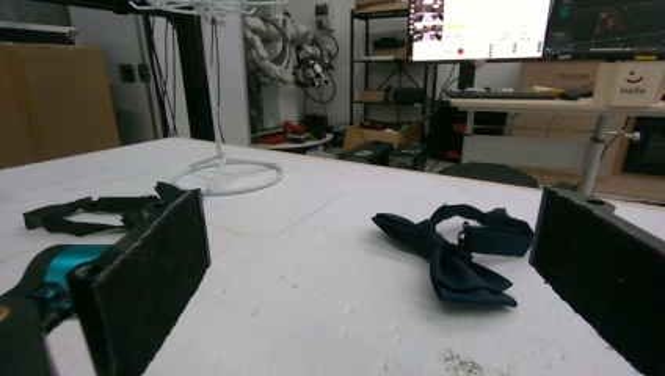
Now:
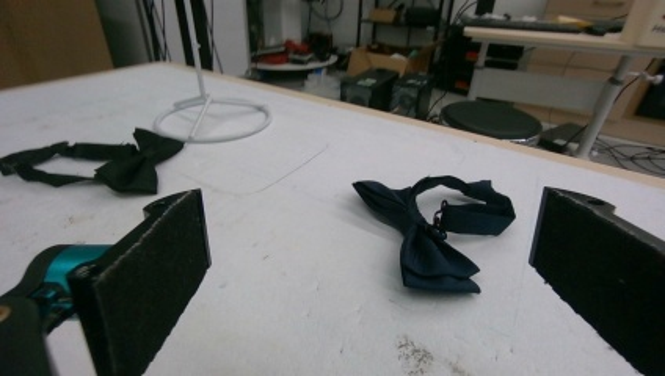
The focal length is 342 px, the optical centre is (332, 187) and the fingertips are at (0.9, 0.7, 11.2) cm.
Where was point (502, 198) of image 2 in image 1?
[519, 222]
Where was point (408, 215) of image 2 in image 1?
[431, 239]
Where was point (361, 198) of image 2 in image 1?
[381, 230]
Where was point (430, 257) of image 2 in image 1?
[461, 273]
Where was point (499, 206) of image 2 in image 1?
[518, 228]
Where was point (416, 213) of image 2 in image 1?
[439, 237]
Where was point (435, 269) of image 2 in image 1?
[468, 283]
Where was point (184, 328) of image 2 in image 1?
[218, 354]
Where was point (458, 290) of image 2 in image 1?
[495, 302]
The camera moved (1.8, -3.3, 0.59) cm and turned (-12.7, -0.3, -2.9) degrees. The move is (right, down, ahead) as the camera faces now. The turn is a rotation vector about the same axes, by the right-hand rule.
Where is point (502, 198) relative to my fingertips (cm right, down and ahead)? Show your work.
Same point in image 1: (519, 222)
Lens distortion: small
Without the rotation = (519, 222) rotated by (12.7, 0.3, 2.9) degrees = (521, 155)
Shift in y = 155 − 198 = -43 px
Pixels from centre = 155 − 187 = -32 px
Depth = (focal length × move down − pixels from centre × move ahead) / shift = (342 × (-3.3) − (-32) × 0.59) / (-43) = (-1128.6 − (-18.88)) / (-43) = -1109.72 / (-43) = 25.8 cm
Right of the camera = (x − centre x) × depth / focal length = (502 − 332) × 25.8 / 342 = 12.8 cm
Down from the camera = (y − centre y) × depth / focal length = (198 − 187) × 25.8 / 342 = 0.8 cm
Offset = (right, down, depth) − fingertips = (12.8, 0.8, 25.8) − (0.9, 0.7, 11.2) = (11.9, 0.1, 14.6) cm
Between the fingers? no
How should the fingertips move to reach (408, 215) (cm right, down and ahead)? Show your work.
Same point in image 1: (431, 239)
Lens distortion: small
Without the rotation = (431, 239) rotated by (12.7, 0.3, 2.9) degrees = (431, 168)
Shift in y = 168 − 215 = -47 px
Pixels from centre = 168 − 187 = -19 px
Depth = (focal length × move down − pixels from centre × move ahead) / shift = (342 × (-3.3) − (-19) × 0.59) / (-47) = (-1128.6 − (-11.21)) / (-47) = -1117.39 / (-47) = 23.8 cm
Right of the camera = (x − centre x) × depth / focal length = (408 − 332) × 23.8 / 342 = 5.3 cm
Down from the camera = (y − centre y) × depth / focal length = (215 − 187) × 23.8 / 342 = 1.9 cm
Offset = (right, down, depth) − fingertips = (5.3, 1.9, 23.8) − (0.9, 0.7, 11.2) = (4.4, 1.2, 12.6) cm
Between the fingers? no
